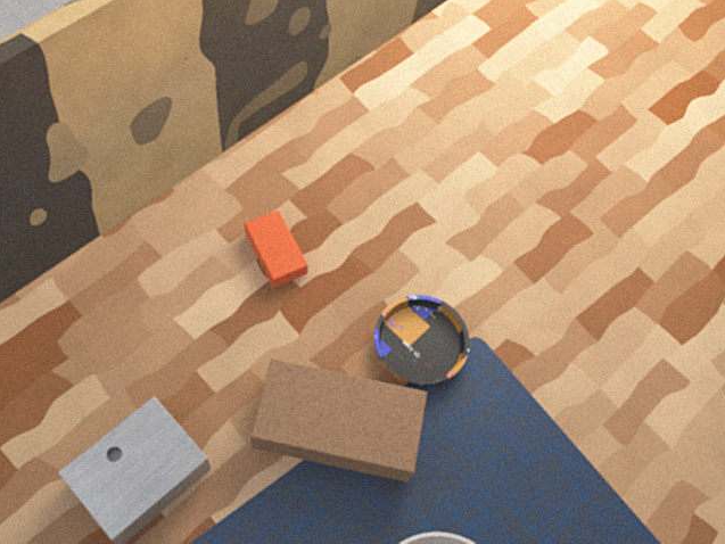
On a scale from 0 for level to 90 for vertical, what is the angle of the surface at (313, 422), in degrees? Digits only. 0
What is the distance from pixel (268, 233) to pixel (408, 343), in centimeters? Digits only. 15.4
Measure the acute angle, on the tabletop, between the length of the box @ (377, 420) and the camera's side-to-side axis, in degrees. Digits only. 11
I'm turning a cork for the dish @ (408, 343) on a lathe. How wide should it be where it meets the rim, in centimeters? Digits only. 7.3
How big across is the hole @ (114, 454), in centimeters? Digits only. 1.2
